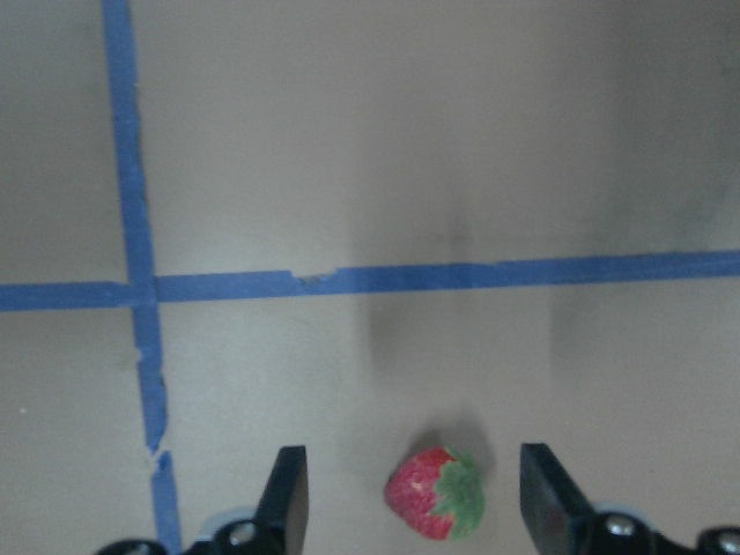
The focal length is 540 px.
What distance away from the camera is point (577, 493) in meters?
0.124

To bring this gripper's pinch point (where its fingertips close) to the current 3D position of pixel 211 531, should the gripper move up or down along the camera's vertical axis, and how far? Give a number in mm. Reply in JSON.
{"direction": "down", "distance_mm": 43}

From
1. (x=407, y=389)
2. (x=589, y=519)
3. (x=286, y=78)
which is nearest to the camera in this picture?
(x=589, y=519)

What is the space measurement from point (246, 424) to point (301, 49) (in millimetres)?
138

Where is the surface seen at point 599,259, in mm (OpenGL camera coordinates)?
(83, 7, -197)

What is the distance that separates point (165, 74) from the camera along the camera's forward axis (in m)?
0.183

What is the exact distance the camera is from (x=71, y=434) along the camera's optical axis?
206mm

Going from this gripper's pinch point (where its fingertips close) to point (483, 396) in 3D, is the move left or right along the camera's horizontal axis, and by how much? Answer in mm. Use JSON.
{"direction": "right", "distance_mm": 31}

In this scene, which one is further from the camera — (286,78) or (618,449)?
(618,449)

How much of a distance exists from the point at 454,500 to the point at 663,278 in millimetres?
111

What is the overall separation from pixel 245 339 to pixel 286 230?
0.143 feet

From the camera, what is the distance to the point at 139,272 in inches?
7.67

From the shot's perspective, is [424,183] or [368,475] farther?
[368,475]

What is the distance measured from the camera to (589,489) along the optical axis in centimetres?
21.4

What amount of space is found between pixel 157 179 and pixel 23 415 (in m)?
0.106

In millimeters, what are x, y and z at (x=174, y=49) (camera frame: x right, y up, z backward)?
(-67, 78, -182)

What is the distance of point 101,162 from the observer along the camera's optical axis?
188mm

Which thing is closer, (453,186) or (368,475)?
(453,186)

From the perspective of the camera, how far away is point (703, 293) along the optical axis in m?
0.199

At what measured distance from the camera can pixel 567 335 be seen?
20.2 centimetres

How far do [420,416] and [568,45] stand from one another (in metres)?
0.144

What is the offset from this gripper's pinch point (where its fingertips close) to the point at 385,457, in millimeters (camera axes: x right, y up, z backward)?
(-7, -12, -50)

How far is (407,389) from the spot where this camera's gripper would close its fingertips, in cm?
4.7

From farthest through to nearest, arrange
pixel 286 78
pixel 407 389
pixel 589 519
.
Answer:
pixel 407 389
pixel 286 78
pixel 589 519

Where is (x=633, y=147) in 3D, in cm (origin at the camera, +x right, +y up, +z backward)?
(9.2, 4.7, -18.9)

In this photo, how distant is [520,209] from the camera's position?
0.193 metres

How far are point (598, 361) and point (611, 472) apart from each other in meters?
0.047
